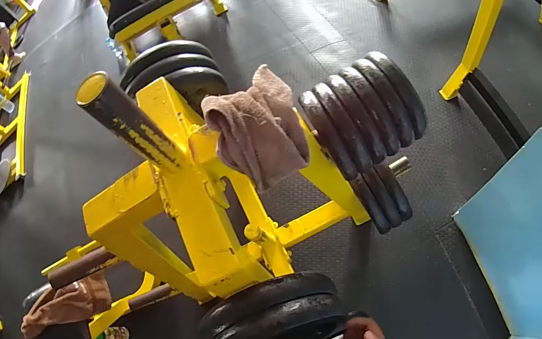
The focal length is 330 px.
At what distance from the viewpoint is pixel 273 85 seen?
0.498 m

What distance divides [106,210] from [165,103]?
8.05 inches

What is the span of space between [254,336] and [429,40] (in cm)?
186.5

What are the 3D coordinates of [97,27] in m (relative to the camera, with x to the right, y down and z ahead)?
(-1.418, -1.230, 2.308)

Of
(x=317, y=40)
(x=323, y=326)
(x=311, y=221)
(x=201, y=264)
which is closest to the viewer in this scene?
(x=201, y=264)

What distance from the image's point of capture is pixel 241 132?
1.493 ft

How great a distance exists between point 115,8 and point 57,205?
1349mm

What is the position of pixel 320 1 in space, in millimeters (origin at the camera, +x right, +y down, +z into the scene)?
(312, -1099, 1938)

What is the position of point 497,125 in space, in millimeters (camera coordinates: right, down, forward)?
(1091, -252, 1331)

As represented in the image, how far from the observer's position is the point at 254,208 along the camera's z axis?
1177 mm

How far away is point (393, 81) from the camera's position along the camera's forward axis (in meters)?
0.530

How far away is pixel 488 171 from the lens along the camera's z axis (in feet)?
4.426

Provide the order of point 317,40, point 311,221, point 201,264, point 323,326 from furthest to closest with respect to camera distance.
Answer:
point 317,40 > point 311,221 > point 323,326 > point 201,264

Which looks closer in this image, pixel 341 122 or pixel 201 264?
pixel 201 264

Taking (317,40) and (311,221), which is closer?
(311,221)

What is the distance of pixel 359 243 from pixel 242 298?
0.997 metres

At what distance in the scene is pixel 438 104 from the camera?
1.514m

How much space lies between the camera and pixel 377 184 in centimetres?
91.1

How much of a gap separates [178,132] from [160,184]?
0.087 metres

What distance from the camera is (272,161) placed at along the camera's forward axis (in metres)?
0.470

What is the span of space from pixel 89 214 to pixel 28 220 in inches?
80.62

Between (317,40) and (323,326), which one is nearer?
(323,326)

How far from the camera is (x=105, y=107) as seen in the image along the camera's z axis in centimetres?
31.3
